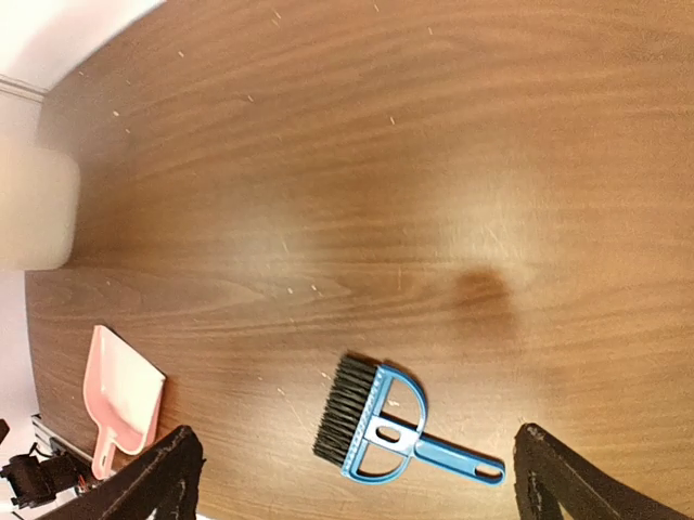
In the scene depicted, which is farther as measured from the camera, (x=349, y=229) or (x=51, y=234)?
(x=51, y=234)

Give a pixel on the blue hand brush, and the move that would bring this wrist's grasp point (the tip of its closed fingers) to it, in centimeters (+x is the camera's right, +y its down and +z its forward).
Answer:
(374, 428), offset (1.6, 8.2, 18.1)

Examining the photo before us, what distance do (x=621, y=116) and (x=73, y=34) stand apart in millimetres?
796

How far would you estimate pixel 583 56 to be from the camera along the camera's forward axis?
223 millimetres

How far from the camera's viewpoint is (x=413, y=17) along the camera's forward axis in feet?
0.900

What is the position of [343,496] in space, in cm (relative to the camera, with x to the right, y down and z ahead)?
(-0.8, 21.4, 28.2)

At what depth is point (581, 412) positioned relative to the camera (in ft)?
0.720

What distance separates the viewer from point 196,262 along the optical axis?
345mm

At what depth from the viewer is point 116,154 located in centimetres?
41.1

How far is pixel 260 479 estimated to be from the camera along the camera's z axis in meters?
0.314

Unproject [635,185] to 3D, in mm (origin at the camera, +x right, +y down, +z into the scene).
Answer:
(208, -53, 211)

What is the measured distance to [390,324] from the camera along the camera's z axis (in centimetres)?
27.5

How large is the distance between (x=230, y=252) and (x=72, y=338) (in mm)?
365

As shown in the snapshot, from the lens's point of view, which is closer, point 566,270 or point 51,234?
point 566,270

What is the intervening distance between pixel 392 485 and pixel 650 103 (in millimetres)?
376

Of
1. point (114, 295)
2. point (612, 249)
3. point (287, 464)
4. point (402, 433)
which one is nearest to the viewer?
point (612, 249)

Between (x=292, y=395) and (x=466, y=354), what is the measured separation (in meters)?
0.153

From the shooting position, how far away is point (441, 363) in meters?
0.260
